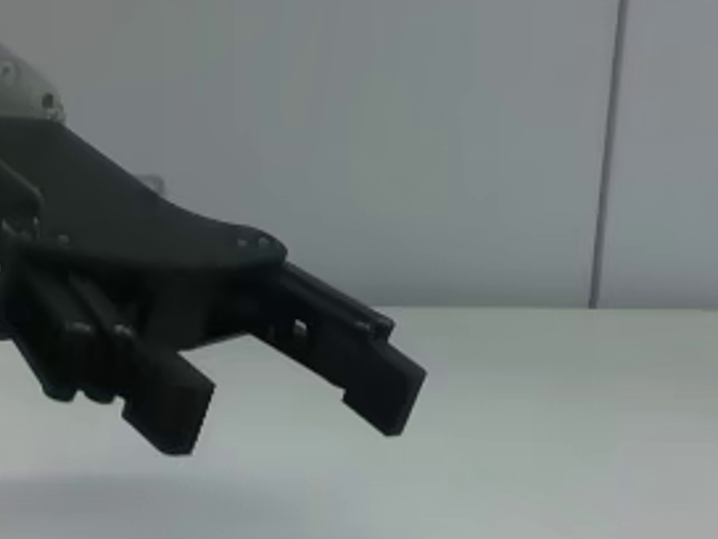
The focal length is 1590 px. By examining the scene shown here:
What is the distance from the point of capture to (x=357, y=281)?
0.854 meters

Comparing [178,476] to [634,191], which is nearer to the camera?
[178,476]

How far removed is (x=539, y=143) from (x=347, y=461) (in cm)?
27.4

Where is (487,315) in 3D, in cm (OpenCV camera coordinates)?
(6.8, 2.5, 85.0)

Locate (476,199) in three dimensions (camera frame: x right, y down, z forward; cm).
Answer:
(6.2, -3.7, 84.7)

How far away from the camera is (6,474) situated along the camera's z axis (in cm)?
59.8

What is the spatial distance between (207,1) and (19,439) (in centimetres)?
26.7

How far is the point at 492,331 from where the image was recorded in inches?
32.35

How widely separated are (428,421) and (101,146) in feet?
0.818

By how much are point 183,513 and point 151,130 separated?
11.65 inches

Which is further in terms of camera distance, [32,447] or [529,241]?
[529,241]

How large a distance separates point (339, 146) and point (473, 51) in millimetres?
84

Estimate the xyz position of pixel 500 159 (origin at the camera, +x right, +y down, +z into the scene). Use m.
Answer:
(0.074, -0.058, 0.842)

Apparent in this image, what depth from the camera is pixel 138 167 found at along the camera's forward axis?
2.699 feet

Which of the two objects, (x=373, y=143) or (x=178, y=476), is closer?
(x=178, y=476)

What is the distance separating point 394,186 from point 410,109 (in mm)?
42

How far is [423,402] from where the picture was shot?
70.6 centimetres

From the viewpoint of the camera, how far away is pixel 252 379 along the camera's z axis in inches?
28.44

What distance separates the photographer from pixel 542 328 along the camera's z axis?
2.731 ft

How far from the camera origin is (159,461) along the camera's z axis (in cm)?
61.8

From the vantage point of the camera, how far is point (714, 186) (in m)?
0.861
